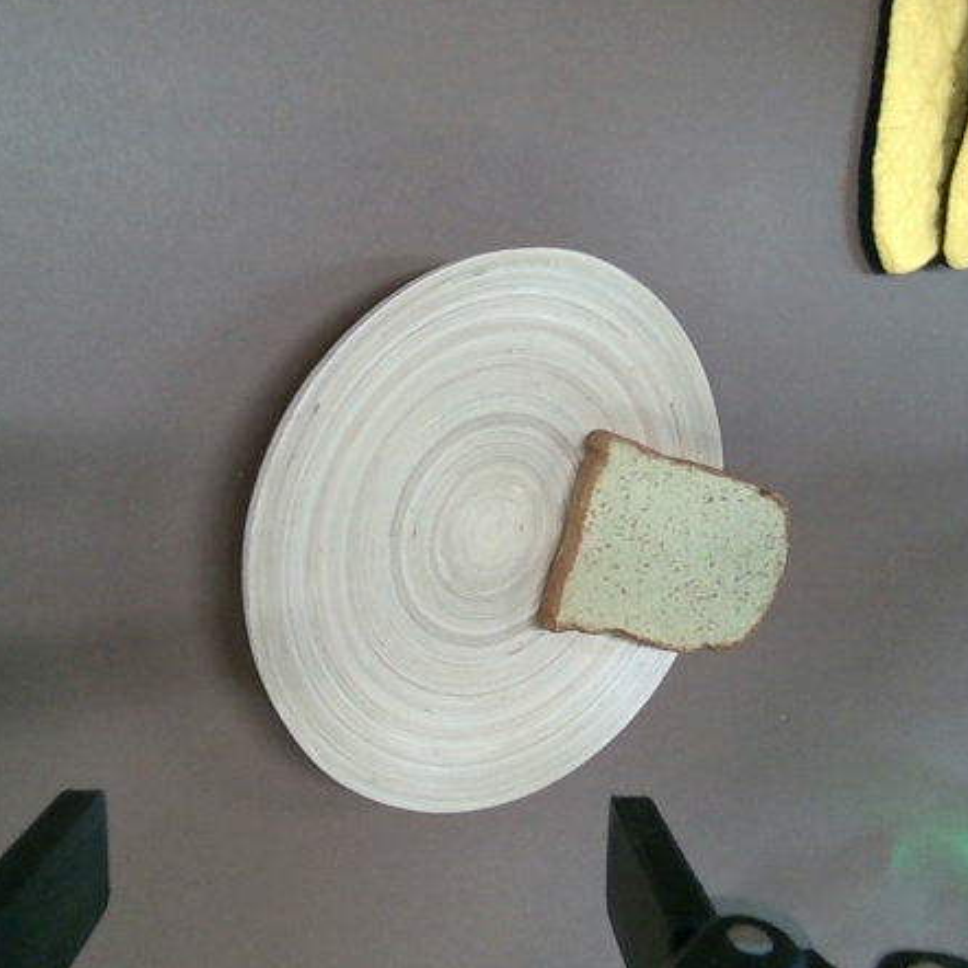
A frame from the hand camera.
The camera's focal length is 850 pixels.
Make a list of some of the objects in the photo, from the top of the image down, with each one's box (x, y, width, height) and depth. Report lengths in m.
- round white wooden plate: [243, 250, 478, 563]; 0.424 m
- bread slice: [539, 431, 249, 222]; 0.485 m

